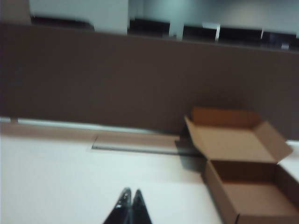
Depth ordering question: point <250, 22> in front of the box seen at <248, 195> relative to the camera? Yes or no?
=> no
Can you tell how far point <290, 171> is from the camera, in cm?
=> Around 66.4cm.
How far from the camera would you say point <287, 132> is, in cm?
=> Close to 81.2cm.
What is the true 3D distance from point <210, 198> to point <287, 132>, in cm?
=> Close to 49.3cm.
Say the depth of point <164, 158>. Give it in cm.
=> About 65.8cm.
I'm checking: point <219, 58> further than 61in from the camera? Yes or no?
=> no
